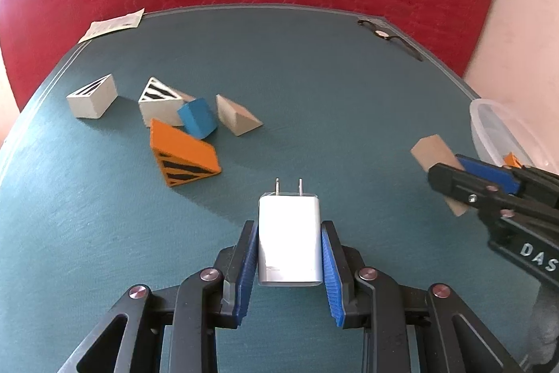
**Question:** Order the orange striped wedge near (183, 154) and the wristwatch near (381, 34) by distance to the camera: which is closest?
a. the orange striped wedge b. the wristwatch
**Answer:** a

**Question:** Order the teal table near (330, 90) and the blue block near (197, 118) by distance to the camera: which is closest?
a. the blue block b. the teal table
**Answer:** a

**Question:** Order the tan wedge near (236, 120) and the paper slip near (113, 24) by distance to the camera: which is closest?
a. the paper slip b. the tan wedge
**Answer:** b

**Question:** What would you say the width of the white plug charger near (290, 242) is?
a. 0.029 metres b. 0.016 metres
**Answer:** a

**Question:** What is the direct line distance between the blue block near (197, 118) and the teal table near (330, 90)?
a. 0.158 metres b. 0.652 metres c. 0.321 metres
**Answer:** a

